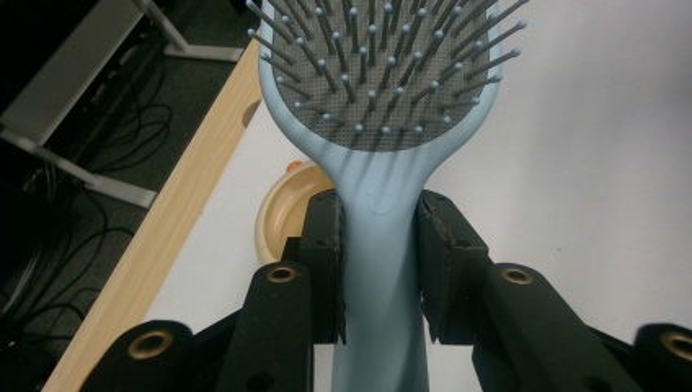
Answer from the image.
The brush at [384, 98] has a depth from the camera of 9 cm.
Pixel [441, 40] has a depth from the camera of 9 cm.
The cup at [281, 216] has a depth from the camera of 26 cm.
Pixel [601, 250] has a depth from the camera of 27 cm.
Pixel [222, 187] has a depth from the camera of 40 cm.
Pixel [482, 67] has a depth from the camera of 8 cm.
